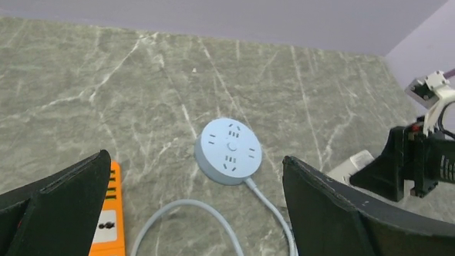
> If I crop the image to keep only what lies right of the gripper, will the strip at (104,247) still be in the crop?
no
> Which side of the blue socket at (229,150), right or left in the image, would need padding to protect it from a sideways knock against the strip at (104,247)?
left
